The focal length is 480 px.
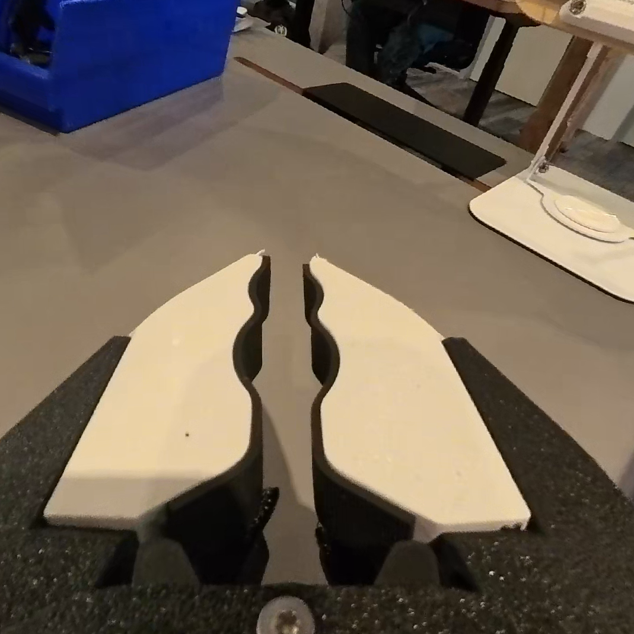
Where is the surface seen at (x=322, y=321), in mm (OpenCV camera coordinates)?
(1, 1, 100)

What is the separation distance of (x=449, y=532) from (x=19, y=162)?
0.394m

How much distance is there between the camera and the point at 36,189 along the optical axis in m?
0.322

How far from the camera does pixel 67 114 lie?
1.221 ft

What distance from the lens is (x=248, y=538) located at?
0.193m

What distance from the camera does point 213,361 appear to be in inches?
3.46

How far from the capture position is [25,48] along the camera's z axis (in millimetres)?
469

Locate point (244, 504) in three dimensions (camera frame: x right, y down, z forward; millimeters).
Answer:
(-11, 28, 72)

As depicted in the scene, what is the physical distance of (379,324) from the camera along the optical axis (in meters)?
0.100

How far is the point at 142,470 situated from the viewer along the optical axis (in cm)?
6.8

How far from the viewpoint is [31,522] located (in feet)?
0.199

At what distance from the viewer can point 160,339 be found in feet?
0.303

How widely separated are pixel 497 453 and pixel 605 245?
18.13 inches

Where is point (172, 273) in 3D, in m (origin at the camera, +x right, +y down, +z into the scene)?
(-0.092, -0.028, 0.294)
